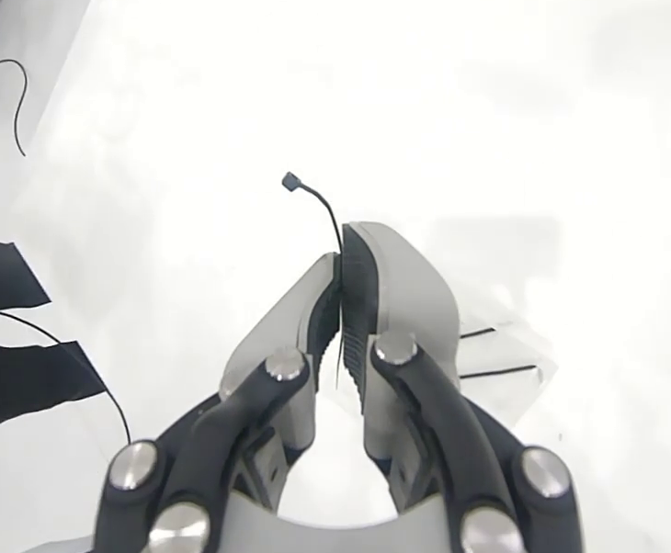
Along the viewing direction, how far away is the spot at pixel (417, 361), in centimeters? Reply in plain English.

In camera coordinates, the spot at pixel (417, 361) has a depth of 7.9 centimeters.

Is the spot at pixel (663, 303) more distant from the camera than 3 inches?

Yes

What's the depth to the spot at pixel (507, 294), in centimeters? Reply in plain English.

The distance from the camera to the spot at pixel (507, 294) is 23.5 centimeters.

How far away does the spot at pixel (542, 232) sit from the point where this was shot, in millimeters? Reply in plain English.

Looking through the camera, the spot at pixel (542, 232) is about 224 millimeters away.

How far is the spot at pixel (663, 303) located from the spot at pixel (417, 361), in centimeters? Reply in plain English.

distance from the spot at pixel (663, 303) to the spot at pixel (417, 361) is roughly 19.1 centimeters

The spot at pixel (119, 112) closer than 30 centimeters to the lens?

No

